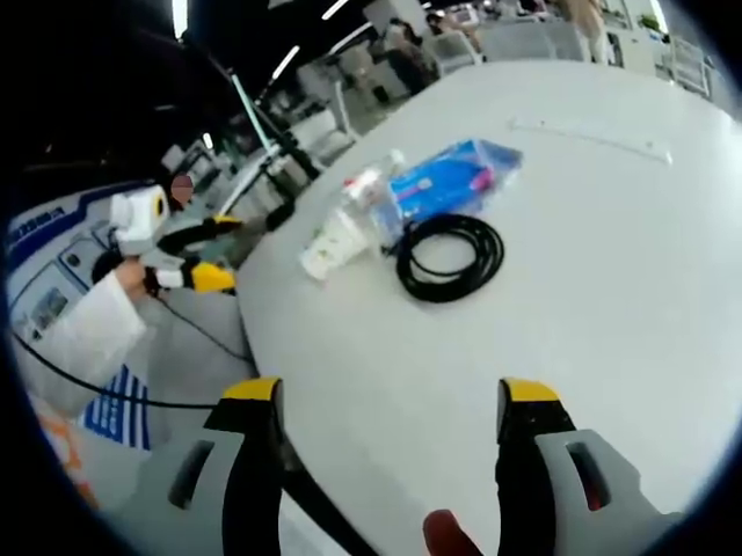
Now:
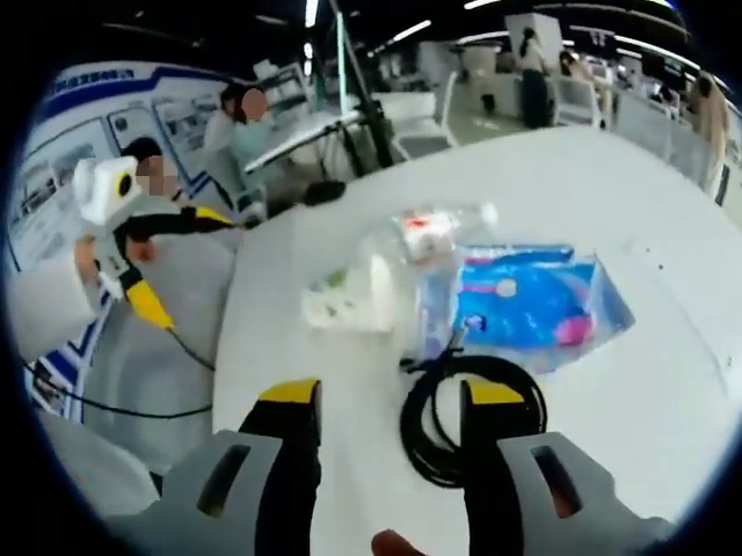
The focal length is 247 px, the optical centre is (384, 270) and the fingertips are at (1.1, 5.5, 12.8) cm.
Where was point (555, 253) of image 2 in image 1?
[447, 149]
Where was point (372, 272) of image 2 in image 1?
[340, 217]
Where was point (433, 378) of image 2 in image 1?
[406, 249]
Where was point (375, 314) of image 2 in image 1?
[354, 240]
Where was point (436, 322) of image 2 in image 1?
[392, 224]
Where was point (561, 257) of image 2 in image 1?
[453, 150]
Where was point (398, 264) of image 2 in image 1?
[355, 216]
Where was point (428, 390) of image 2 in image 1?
[408, 257]
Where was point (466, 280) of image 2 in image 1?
[398, 193]
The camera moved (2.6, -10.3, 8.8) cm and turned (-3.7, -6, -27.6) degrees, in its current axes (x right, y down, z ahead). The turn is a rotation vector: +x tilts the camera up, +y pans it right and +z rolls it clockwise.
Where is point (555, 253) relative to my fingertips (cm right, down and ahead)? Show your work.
Same point in image 1: (447, 149)
Lens distortion: too large to triangulate
Depth by eye ≈ 20.1 cm
Right of the camera ≈ 16.9 cm
Down from the camera ≈ -1.7 cm
Offset = (right, down, depth) - fingertips = (16.9, -1.7, 20.1) - (1.1, 5.5, 12.8) = (15.8, -7.2, 7.3) cm
Between the fingers? no
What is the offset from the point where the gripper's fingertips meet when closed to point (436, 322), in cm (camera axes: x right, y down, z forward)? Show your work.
Same point in image 1: (392, 224)
Lens distortion: small
Corrected for the turn = (392, 224) rotated by (3.7, 6, 27.6) degrees = (442, 223)
Disparity in y = 223 - 322 = -99 px
Pixels from centre = 223 - 270 = -47 px
Depth = (focal length × move down - pixels from centre × move ahead) / disparity = (247 × (-10.3) - (-47) × 8.8) / (-99) = (-2544.1 - (-413.6)) / (-99) = -2130.5 / (-99) = 21.5 cm
Right of the camera ≈ 4.6 cm
Down from the camera ≈ 4.7 cm
Offset = (right, down, depth) - fingertips = (4.6, 4.7, 21.5) - (1.1, 5.5, 12.8) = (3.5, -0.8, 8.7) cm
Between the fingers? no
